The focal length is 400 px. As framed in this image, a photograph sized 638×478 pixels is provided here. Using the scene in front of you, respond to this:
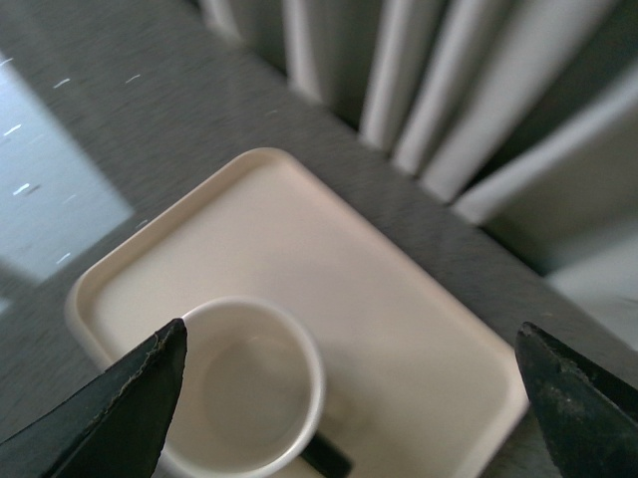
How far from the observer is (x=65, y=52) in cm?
42.3

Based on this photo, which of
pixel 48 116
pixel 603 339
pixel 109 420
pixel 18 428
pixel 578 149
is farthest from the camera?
pixel 48 116

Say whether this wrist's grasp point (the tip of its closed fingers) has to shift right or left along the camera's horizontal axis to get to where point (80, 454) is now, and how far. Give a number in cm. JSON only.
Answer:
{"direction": "left", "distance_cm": 4.5}

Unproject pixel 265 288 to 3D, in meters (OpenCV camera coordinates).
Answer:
(-0.043, 0.036, 0.321)

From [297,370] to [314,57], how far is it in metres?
0.269

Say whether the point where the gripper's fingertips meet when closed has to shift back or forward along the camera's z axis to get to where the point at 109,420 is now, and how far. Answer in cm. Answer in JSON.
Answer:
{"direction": "back", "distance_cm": 3.3}

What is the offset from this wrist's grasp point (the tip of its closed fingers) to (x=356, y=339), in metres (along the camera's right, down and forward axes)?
(0.021, 0.052, 0.208)

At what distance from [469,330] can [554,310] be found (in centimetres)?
8.5

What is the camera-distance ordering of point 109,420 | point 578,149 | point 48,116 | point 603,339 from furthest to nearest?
point 48,116 → point 603,339 → point 578,149 → point 109,420

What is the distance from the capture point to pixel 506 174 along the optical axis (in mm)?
271

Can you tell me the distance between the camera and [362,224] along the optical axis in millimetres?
349

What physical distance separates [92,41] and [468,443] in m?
0.534

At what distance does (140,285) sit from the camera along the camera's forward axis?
0.313 metres

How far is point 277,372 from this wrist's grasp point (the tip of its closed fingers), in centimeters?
20.8

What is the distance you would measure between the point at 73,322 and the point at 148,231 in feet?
0.287

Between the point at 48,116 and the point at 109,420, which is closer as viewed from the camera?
the point at 109,420

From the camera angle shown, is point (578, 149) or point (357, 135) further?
point (357, 135)

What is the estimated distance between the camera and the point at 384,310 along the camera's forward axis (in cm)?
32.0

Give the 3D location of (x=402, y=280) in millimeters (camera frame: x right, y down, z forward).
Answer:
(68, 30, 328)

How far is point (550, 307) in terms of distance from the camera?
334 millimetres

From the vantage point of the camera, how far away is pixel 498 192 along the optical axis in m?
0.288

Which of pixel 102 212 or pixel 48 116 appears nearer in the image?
pixel 102 212

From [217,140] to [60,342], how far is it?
21.7cm

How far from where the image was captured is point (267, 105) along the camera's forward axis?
411mm

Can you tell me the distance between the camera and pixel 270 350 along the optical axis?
0.981ft

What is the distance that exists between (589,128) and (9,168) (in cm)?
44.3

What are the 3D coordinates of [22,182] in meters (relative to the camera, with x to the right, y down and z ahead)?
(-0.262, -0.054, 0.347)
